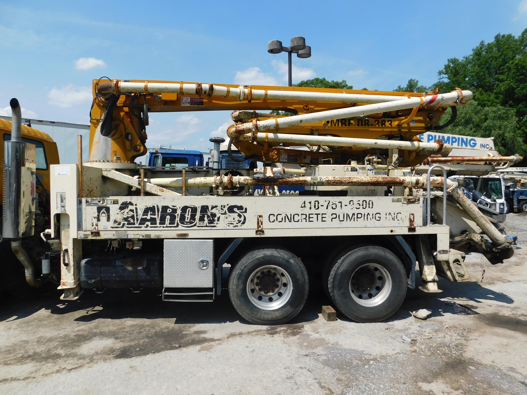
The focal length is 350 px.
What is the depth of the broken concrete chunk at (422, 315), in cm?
489.8
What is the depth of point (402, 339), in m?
4.254
